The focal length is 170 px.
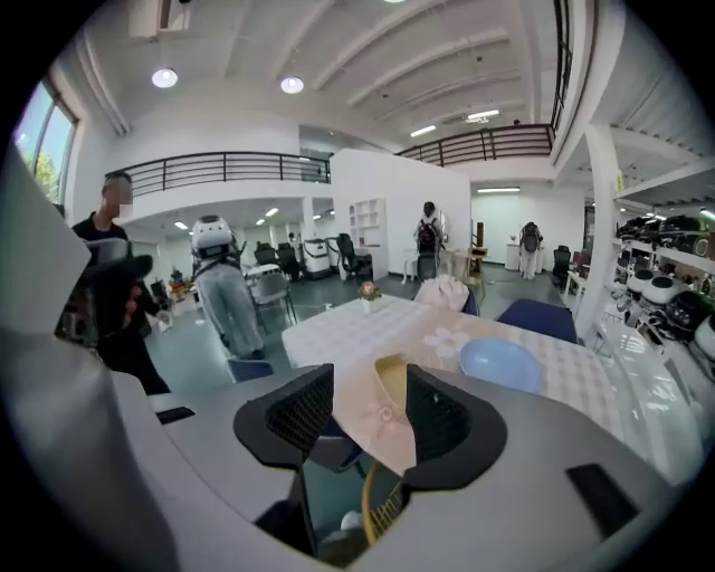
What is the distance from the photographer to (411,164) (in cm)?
288.3

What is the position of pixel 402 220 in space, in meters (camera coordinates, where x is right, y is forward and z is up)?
(0.871, 3.447, 1.368)

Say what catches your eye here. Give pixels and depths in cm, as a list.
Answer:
- container (392, 373): 41.5 cm

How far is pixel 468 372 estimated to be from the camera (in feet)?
1.252

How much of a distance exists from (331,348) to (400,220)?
3.474 meters

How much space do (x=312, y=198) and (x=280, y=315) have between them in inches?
138.99

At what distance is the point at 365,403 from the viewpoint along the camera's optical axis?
343mm

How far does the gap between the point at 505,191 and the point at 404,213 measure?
10.432ft

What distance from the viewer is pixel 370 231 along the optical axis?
13.119 ft

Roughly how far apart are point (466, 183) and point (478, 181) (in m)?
1.650

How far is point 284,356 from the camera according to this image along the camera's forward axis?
152.2 cm

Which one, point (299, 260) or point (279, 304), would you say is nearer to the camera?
point (279, 304)

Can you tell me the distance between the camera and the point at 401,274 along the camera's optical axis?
12.908 feet

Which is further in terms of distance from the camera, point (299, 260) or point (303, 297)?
point (299, 260)

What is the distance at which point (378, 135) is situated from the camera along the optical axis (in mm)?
5499

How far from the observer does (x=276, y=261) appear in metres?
3.841

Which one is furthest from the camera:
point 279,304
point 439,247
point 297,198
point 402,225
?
point 297,198

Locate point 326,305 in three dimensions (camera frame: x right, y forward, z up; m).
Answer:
(-0.557, 2.600, -0.337)
